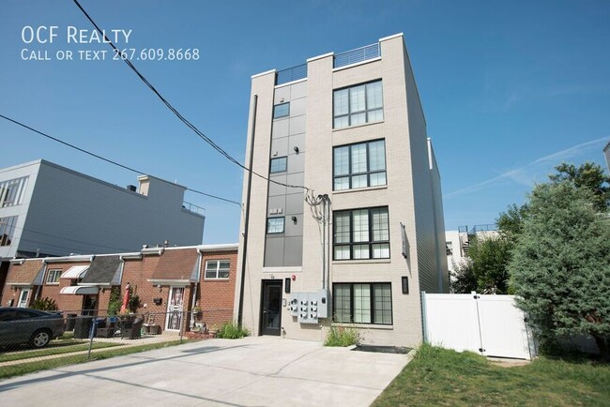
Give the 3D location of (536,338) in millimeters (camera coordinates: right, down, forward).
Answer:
(7217, 4201, 10328)

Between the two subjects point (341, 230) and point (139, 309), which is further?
point (139, 309)

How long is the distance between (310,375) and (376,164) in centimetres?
952

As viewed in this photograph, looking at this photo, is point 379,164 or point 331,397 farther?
point 379,164

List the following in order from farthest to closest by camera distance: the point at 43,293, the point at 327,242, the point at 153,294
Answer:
the point at 43,293
the point at 153,294
the point at 327,242

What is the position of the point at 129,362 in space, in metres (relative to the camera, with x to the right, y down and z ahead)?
(-5.13, 4.67, 9.71)

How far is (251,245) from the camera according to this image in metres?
16.5

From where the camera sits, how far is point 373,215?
14422 mm

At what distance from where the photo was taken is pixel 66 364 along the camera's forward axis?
9492 millimetres

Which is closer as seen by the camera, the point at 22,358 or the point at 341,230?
the point at 22,358

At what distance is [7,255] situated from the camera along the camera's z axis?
2877 centimetres

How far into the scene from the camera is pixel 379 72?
628 inches

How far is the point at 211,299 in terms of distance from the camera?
17047mm

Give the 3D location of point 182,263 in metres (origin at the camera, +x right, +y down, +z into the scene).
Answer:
(-6.72, 3.32, 18.17)

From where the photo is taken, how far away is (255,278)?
15883 mm

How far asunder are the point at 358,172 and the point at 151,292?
13.6 meters

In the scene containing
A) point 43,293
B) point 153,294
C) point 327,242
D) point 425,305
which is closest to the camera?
point 425,305

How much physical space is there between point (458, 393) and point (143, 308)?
57.4ft

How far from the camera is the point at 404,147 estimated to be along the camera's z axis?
14406 millimetres

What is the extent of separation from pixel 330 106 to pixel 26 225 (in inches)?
1119

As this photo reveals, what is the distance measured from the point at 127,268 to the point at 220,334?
951 cm

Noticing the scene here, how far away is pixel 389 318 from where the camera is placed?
42.4ft

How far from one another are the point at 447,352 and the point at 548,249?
442 cm
